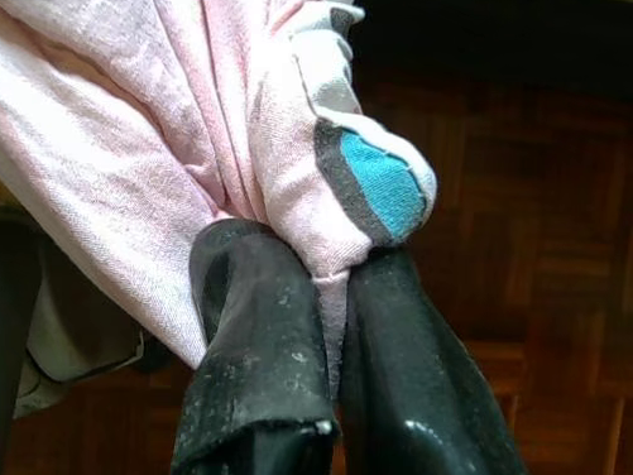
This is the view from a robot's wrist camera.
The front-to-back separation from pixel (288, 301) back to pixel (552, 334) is 0.791 m.
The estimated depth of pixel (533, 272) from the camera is 0.841 m.
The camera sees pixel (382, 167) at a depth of 0.073 m.
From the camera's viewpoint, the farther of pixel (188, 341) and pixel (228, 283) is pixel (188, 341).
